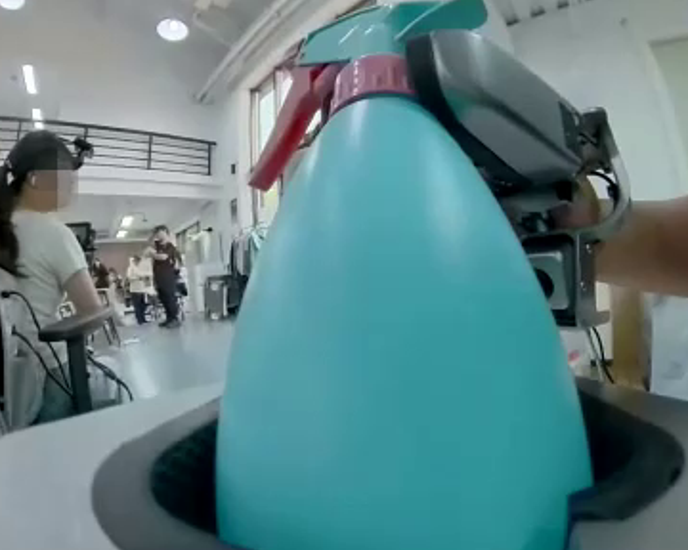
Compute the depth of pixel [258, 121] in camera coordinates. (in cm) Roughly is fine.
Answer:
It's 521 cm away.
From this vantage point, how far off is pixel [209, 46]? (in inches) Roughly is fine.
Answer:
I'd estimate 176 in.
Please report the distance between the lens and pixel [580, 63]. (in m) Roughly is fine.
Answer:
Around 1.39 m.
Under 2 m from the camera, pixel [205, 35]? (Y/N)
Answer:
N.
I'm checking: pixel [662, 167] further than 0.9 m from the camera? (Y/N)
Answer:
Y.
